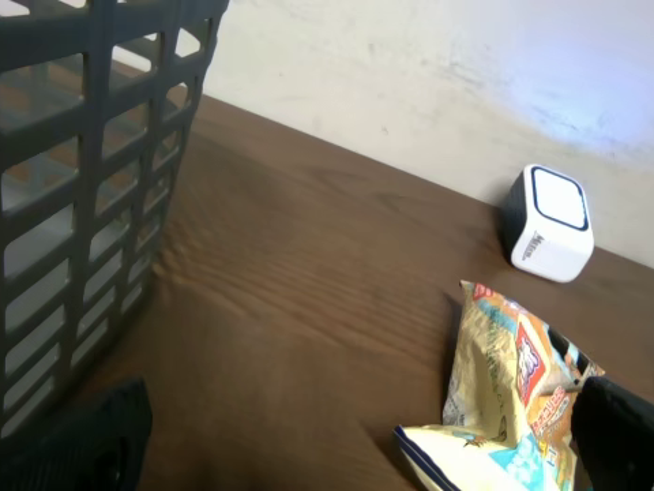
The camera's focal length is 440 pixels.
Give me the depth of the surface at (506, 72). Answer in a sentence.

Seen from the camera, the surface at (506, 72) lies at a depth of 532 millimetres.

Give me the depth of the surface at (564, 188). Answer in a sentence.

Seen from the camera, the surface at (564, 188) lies at a depth of 519 millimetres.

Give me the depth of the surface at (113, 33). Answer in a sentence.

Seen from the camera, the surface at (113, 33) lies at a depth of 121 millimetres.

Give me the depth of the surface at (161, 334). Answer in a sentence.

Seen from the camera, the surface at (161, 334) lies at a depth of 295 millimetres.

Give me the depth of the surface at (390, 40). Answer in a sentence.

Seen from the camera, the surface at (390, 40) lies at a depth of 539 millimetres.

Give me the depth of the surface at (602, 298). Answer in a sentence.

Seen from the camera, the surface at (602, 298) lies at a depth of 513 millimetres.

